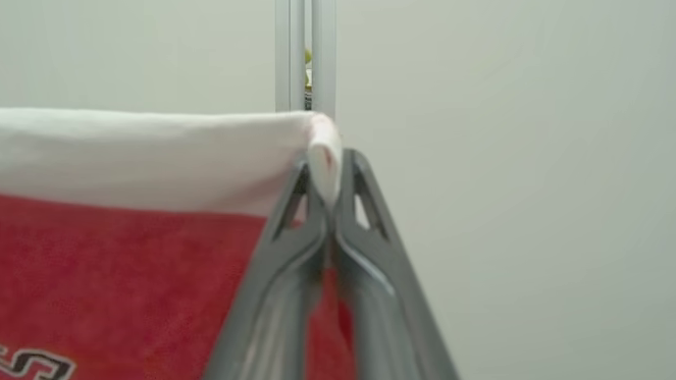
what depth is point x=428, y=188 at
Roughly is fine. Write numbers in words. sixty-three centimetres
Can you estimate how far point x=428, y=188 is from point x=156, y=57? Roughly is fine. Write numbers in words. forty-one centimetres
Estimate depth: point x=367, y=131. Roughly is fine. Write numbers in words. sixty-four centimetres
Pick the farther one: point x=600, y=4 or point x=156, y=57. point x=156, y=57
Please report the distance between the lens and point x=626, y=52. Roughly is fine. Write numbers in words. fifty-seven centimetres
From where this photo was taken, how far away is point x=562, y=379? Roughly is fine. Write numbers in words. sixty-one centimetres
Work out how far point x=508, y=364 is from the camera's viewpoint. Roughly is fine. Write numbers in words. sixty-two centimetres
